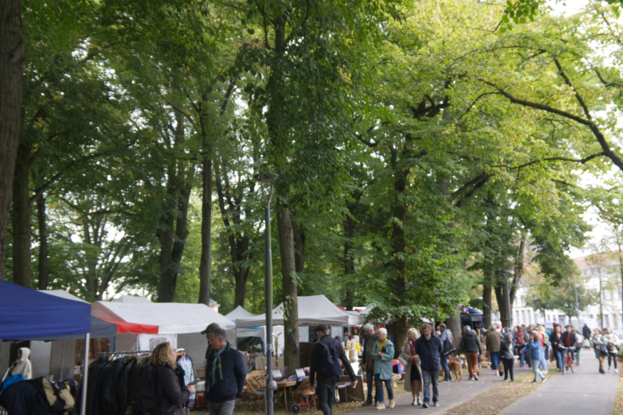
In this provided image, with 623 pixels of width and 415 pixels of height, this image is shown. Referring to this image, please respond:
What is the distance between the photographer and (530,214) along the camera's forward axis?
23.8 m

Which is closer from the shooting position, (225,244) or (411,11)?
(411,11)

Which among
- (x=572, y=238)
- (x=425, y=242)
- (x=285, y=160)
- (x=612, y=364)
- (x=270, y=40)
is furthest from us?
(x=572, y=238)

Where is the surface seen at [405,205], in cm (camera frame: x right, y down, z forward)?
(317, -8, 1823)

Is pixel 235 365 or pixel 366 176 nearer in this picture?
pixel 235 365

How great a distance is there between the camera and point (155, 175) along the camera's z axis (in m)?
16.4

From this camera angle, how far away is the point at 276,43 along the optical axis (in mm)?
11040

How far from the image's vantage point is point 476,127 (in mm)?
17611

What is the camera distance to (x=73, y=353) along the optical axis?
16945mm

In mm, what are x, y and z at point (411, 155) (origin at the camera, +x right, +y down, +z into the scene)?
(3332, -1715, 17914)

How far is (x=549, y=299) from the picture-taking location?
5689cm

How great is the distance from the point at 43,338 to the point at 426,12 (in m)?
14.0

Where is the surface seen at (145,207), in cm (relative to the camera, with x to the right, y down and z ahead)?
(-504, 1, 1678)

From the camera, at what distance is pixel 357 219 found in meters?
24.9

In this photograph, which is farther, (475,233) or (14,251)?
(475,233)

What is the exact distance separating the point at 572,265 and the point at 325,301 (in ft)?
65.2

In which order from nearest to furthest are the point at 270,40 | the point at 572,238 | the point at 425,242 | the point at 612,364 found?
the point at 270,40
the point at 425,242
the point at 612,364
the point at 572,238

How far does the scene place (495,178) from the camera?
2007 cm

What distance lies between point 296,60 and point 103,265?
2911 cm

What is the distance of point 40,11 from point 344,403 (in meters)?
10.7

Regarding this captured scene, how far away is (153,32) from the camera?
10972 mm

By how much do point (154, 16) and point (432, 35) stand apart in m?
8.26

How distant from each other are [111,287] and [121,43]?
25.8m
